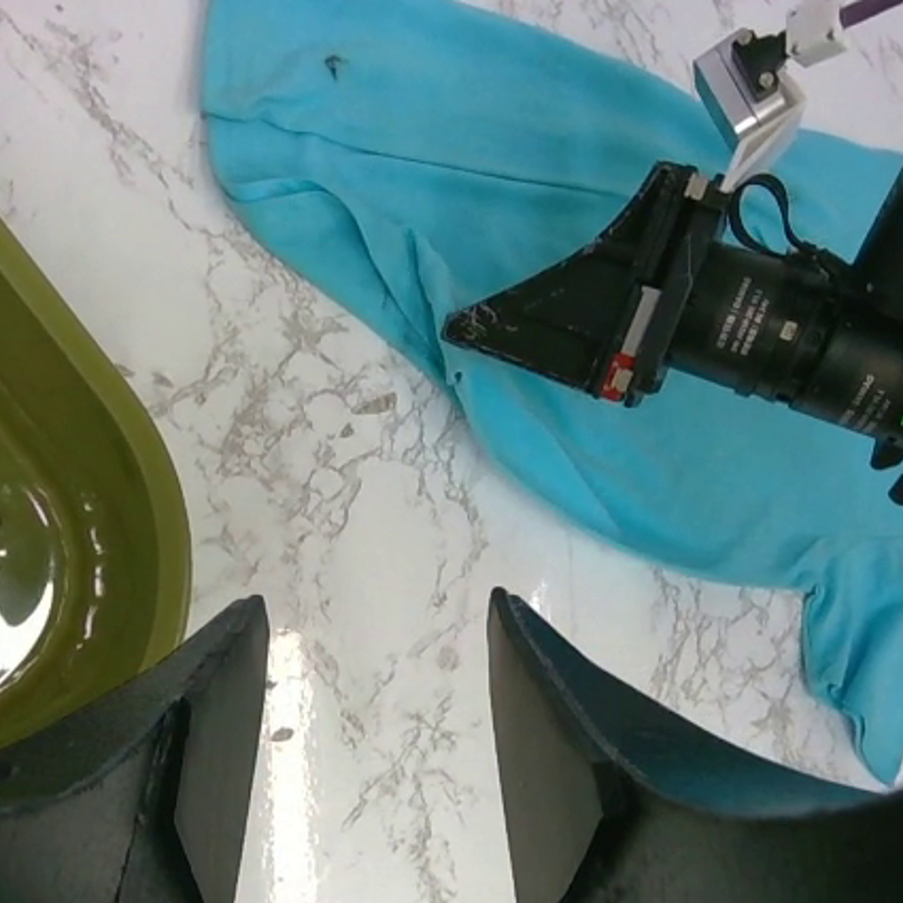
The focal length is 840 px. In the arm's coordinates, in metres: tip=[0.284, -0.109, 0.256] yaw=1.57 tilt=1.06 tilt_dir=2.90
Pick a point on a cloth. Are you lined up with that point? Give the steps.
Cloth: pixel (419, 149)
Spot straight below the gripper: (162, 624)
Error right in the image: about 0.125 m
Error up in the image: about 0.252 m
Image right, in the arm's axes = (cos(yaw), sin(yaw)) = (cos(1.57), sin(1.57)) = (0.001, 1.000)
Image up, in the arm's axes = (-sin(yaw), cos(yaw)) = (-1.000, 0.001)
Move = error right * image right + error up * image up = 0.125 * (0.001, 1.000) + 0.252 * (-1.000, 0.001) = (-0.252, 0.125) m
New position = tip + move = (0.284, -0.109) + (-0.252, 0.125) = (0.032, 0.016) m
Distance to move = sqrt((-0.252)^2 + 0.125^2) = 0.281 m
Lined up (within 0.02 m)? 0.281 >= 0.02, so no
